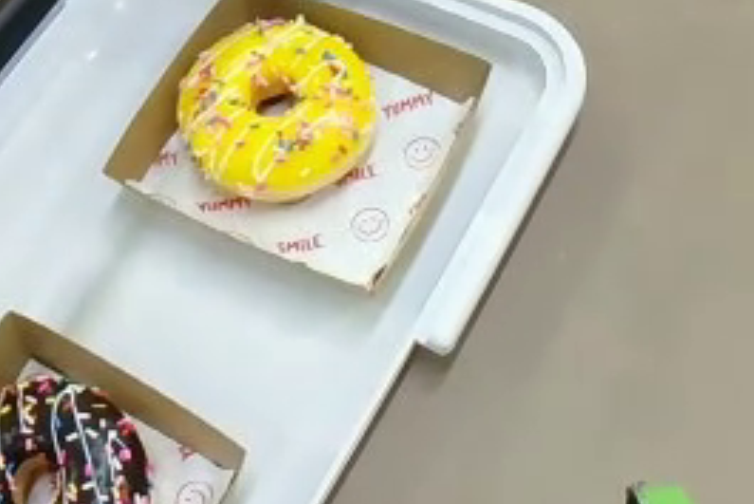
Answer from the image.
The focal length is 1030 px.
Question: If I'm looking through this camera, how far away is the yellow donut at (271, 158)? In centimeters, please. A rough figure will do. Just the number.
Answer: 46

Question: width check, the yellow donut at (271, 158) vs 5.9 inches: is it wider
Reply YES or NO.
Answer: NO

